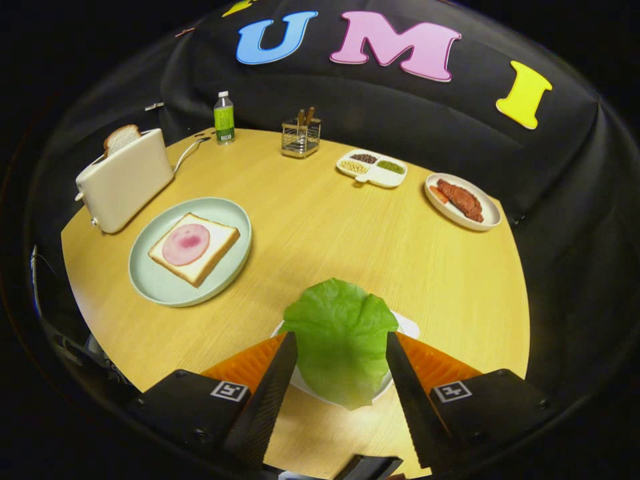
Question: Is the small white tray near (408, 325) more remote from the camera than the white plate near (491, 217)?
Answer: No.

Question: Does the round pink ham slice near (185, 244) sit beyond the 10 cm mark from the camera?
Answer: Yes.

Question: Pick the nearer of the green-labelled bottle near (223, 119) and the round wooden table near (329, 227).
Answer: The round wooden table.

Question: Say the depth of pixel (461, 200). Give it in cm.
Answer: Approximately 39.4 cm.

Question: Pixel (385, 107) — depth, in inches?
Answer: Approximately 20.1 in.

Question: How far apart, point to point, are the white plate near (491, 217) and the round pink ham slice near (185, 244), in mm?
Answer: Approximately 587 mm.

